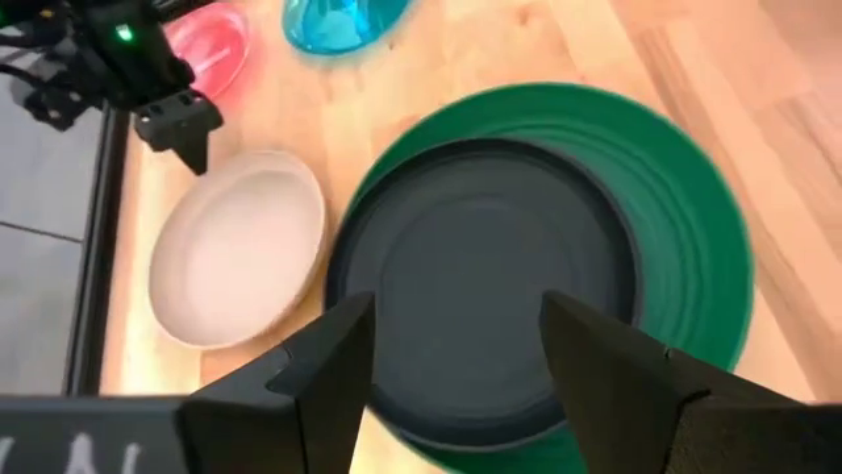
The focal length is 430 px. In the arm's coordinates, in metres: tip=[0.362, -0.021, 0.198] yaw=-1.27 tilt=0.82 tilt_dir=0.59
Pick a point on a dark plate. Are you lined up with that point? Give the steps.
Dark plate: at (480, 269)
Where the gripper would land, going straight down: (520, 382)
Error right in the image ≈ -0.020 m
Error up in the image ≈ 0.073 m
Image right, in the arm's axes = (cos(yaw), sin(yaw)) = (cos(-1.27), sin(-1.27)) = (0.296, -0.955)
Image up, in the arm's axes = (-sin(yaw), cos(yaw)) = (0.955, 0.296)
Move = error right × image right + error up × image up = -0.020 × (0.296, -0.955) + 0.073 × (0.955, 0.296) = (0.064, 0.041) m
Goal = tip + move = (0.362, -0.021) + (0.064, 0.041) = (0.426, 0.020) m
Length of the move = √(0.064² + 0.041²) = 0.076 m
Lined up (within 0.02 m)? 0.076 ≥ 0.02, so no
